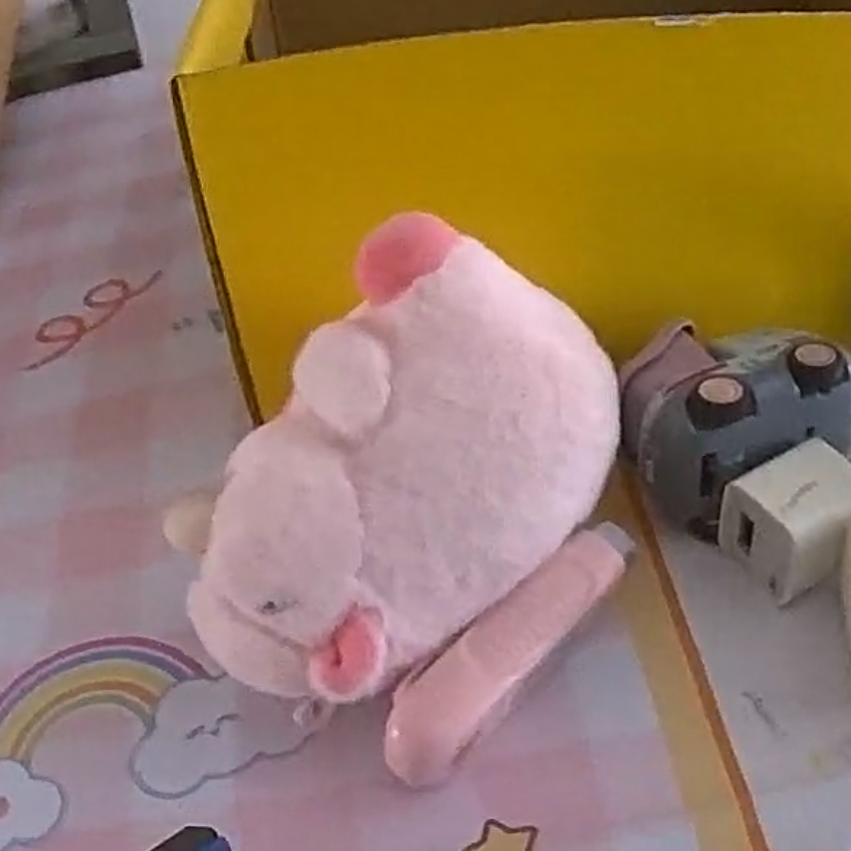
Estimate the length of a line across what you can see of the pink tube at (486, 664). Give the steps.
True span ≈ 7.5 cm
Opposite edges: (387, 765), (620, 531)
Span in the image = √((620 - 387)² + (765 - 531)²) = 330 px
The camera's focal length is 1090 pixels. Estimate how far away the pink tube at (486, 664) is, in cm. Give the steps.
Depth = focal length · true span / span in the image = 1090 · 7.5 / 330 = 24.8 cm
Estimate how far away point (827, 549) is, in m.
0.25
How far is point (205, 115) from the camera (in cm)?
22.1
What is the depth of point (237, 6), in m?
0.28
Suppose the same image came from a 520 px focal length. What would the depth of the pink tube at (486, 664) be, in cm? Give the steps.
Depth = focal length · true span / span in the image = 520 · 7.5 / 330 = 11.8 cm
